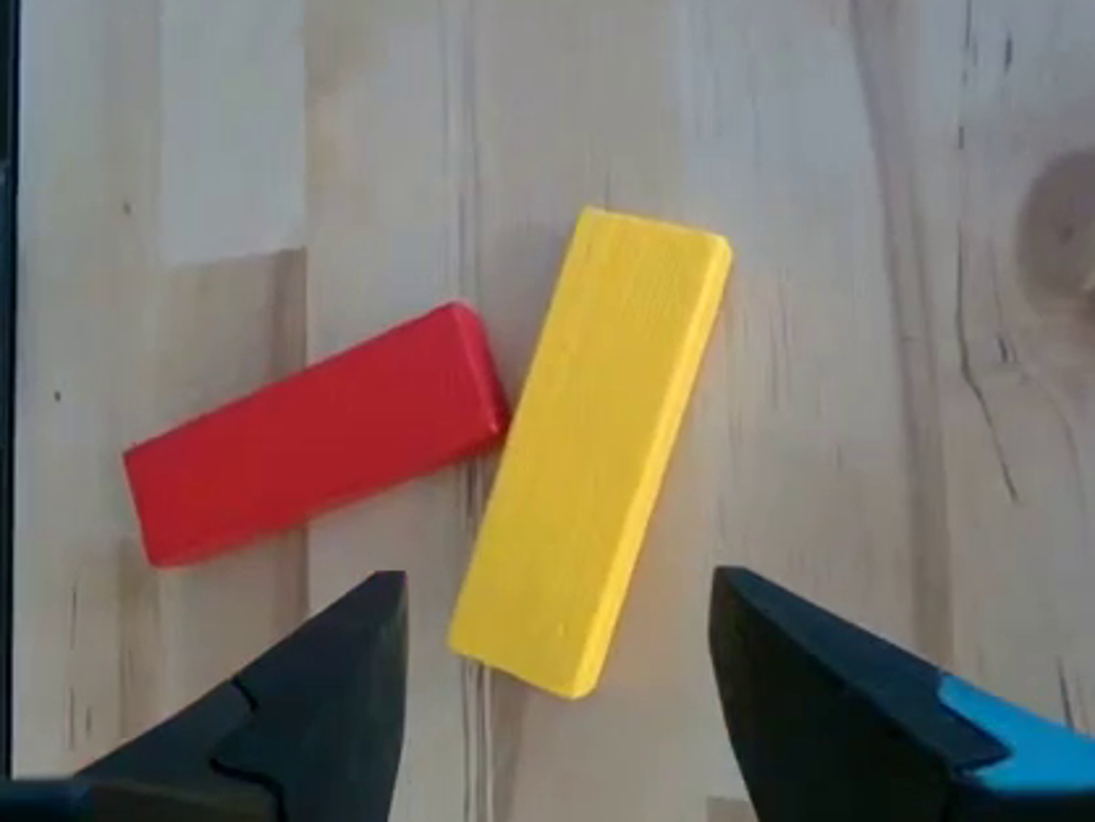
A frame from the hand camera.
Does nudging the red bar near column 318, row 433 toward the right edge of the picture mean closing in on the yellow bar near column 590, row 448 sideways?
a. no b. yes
b
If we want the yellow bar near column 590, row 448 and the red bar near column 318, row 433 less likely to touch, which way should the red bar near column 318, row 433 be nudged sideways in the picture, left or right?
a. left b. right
a
